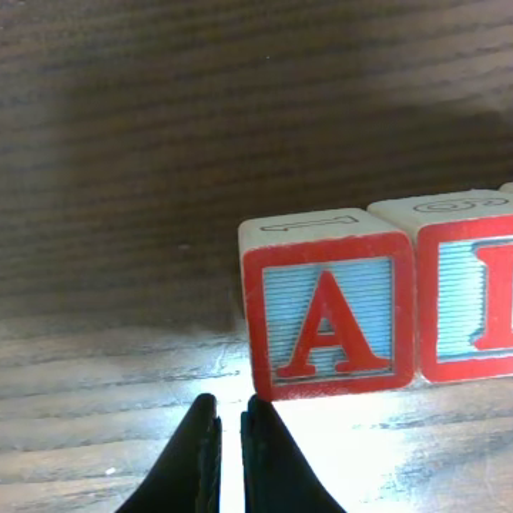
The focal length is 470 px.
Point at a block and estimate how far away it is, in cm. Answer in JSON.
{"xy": [327, 261], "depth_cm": 7.9}
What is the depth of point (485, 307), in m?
0.081
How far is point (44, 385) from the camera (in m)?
0.118
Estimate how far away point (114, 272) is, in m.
0.112
